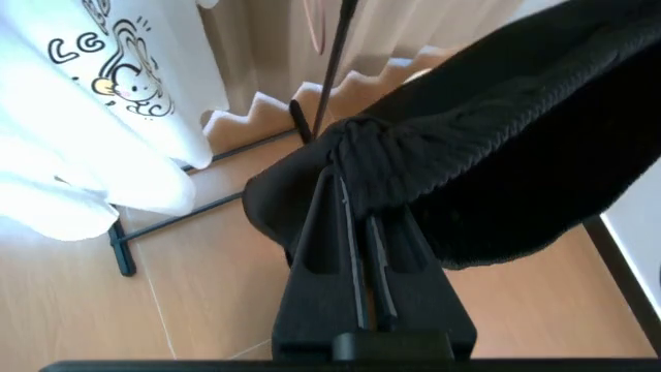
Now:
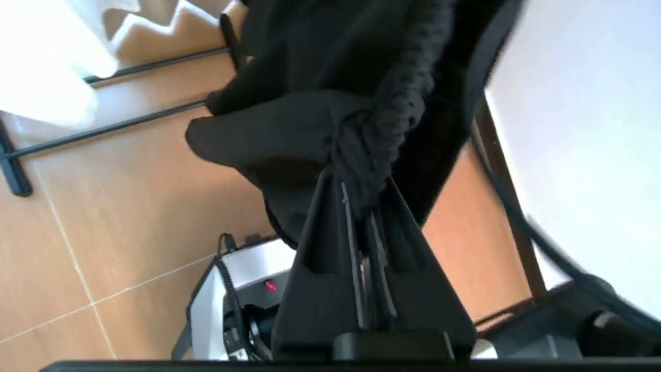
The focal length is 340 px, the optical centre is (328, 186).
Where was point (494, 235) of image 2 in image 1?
[597, 298]
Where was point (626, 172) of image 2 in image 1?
out of view
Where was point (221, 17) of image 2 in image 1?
[291, 102]
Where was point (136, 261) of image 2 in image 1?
[221, 337]
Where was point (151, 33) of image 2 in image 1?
[232, 124]
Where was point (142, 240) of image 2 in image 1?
[226, 315]
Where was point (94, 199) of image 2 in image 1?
[185, 277]
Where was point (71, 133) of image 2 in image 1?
[168, 217]
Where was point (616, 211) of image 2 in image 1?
out of view
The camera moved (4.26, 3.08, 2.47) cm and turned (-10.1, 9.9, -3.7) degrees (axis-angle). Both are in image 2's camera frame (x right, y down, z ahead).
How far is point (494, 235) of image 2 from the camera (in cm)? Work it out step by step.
Same point in image 1: (597, 298)
Lens distortion: small
With the camera's turn undone = (597, 298) rotated by (10.1, -9.9, 3.7) degrees = (499, 239)
Disparity in x = 499 - 494 = 5 px, too small to triangulate
Depth by eye ≈ 151.3 cm
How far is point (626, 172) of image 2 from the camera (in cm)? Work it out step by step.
Same point in image 1: out of view, so can't triangulate
Depth by eye ≈ 104.4 cm
